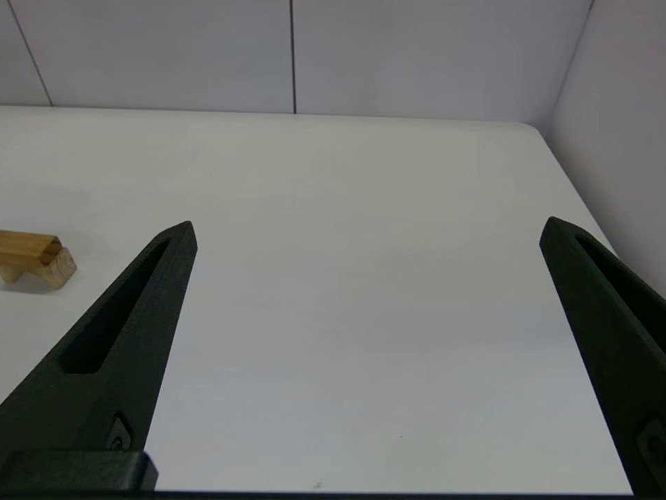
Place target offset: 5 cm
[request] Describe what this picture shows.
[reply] Two dark gripper fingers reach over a mostly empty white table backed by pale panels, with a small wooden block at the left edge.
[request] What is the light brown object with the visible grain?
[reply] It looks like a wooden block with a gap cut out underneath.
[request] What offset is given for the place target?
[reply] The place target offset is 5 cm.
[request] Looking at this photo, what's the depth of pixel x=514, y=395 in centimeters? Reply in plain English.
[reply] Close to 33.3 centimeters.
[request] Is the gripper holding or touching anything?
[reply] No, the gripper's fingers are open with nothing between them.
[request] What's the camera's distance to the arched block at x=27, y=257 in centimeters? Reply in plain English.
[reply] The depth is 37.1 centimeters.
